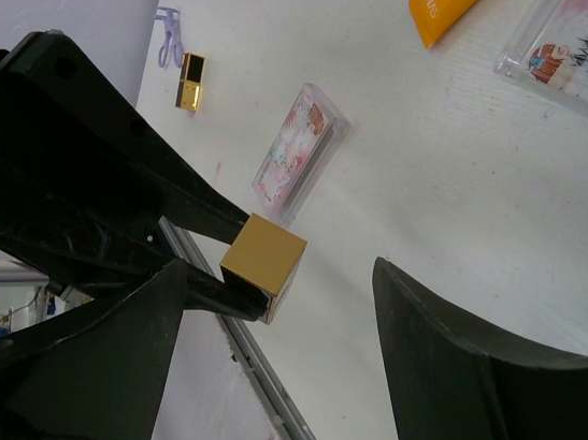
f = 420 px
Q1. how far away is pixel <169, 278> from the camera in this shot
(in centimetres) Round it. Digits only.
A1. 13

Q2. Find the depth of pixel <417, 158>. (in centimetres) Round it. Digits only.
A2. 28

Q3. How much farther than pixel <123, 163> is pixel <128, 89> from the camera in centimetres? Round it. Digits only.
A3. 66

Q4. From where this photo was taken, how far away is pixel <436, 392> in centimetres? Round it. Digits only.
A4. 8

